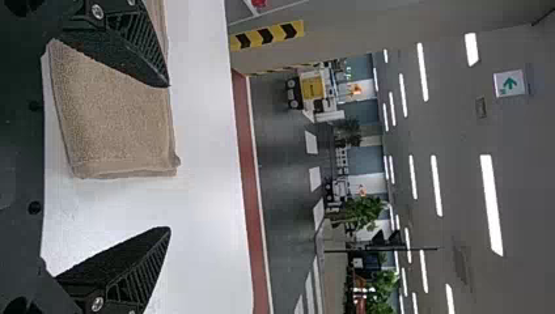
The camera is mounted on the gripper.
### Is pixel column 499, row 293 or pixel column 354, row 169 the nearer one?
pixel column 499, row 293

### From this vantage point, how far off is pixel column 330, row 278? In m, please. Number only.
7.28

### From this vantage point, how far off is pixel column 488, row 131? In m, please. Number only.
3.49

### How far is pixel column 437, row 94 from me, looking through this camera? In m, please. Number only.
5.28

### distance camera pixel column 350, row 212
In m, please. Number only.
8.68

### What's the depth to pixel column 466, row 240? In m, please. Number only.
4.62

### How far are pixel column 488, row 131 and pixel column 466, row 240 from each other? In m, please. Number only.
2.08

